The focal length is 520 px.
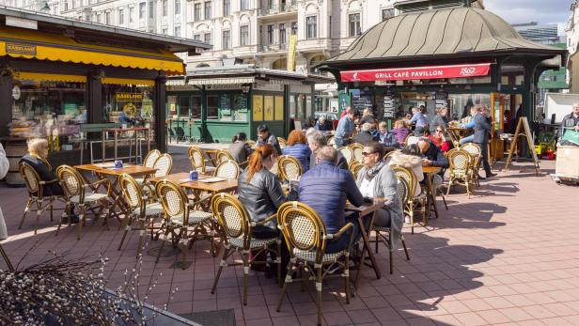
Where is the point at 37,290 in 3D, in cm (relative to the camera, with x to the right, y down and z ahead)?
(-76, 38, 156)

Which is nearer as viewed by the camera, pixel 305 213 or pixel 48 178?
pixel 305 213

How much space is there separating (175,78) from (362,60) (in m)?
8.44

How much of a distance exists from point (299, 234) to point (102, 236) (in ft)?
11.7

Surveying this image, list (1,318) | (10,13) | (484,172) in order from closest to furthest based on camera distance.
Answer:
(1,318)
(10,13)
(484,172)

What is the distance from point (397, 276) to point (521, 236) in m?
2.49

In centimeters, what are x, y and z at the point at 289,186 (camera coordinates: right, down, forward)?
(-1, 28, 621)

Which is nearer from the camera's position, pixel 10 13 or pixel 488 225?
pixel 488 225

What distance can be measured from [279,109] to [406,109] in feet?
24.0

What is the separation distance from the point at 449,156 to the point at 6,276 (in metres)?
8.83

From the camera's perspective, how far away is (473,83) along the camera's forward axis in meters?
14.9

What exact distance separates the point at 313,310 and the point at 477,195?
6.33 m

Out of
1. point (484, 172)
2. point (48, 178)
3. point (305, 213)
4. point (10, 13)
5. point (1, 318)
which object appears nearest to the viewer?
point (1, 318)

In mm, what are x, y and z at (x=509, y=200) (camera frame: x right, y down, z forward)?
(3925, 670, 9273)

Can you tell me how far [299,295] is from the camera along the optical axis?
465 centimetres

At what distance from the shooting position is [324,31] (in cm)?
4256

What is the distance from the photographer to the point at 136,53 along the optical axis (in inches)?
503

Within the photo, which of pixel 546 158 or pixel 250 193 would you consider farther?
pixel 546 158

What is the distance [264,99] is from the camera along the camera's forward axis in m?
21.4

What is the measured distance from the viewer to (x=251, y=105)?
67.5 ft

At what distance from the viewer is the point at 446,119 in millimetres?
14516

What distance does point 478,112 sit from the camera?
1161 centimetres

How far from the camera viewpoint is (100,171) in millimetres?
7582
